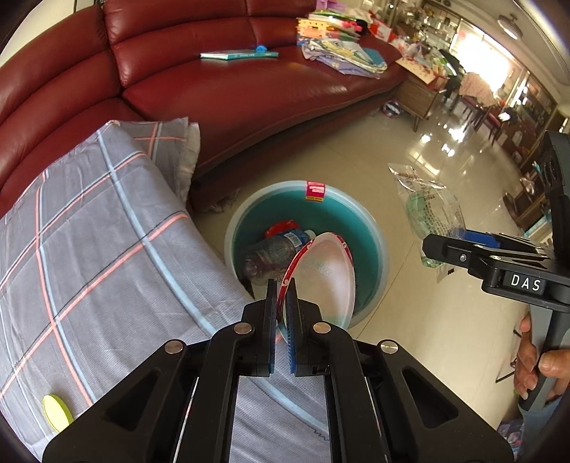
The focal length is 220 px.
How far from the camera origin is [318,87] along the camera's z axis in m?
0.65

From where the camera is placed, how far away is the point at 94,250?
190 millimetres

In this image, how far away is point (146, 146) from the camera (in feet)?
1.20

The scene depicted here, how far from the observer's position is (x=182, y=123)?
1.345ft

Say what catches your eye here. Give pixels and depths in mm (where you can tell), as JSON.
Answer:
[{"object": "grey plaid cloth", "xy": [89, 231]}, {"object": "plastic bottle", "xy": [274, 249], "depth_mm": 341}, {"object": "red leather sofa", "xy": [231, 89], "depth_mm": 529}, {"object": "book", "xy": [238, 55], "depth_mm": 637}, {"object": "clear plastic lid", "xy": [324, 274]}, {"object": "round teal bin", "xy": [338, 220], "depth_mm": 374}]

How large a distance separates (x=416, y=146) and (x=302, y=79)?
1.17 m

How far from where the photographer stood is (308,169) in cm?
96.8

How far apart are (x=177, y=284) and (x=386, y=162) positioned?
49.41 inches

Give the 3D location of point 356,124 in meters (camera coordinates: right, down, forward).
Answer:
(0.520, -0.712, 1.274)

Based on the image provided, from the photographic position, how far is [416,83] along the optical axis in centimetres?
111.5

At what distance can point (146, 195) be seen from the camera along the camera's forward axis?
235 millimetres

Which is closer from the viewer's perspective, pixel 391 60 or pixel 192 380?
pixel 192 380

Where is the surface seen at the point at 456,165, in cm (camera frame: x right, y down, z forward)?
(150.7, -56.4, 134.0)

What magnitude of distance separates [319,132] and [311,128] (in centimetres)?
9.0

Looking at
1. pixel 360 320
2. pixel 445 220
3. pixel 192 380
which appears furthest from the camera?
pixel 360 320

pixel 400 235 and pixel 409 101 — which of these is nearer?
pixel 400 235

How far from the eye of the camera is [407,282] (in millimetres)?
750

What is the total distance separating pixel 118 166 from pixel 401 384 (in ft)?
1.24
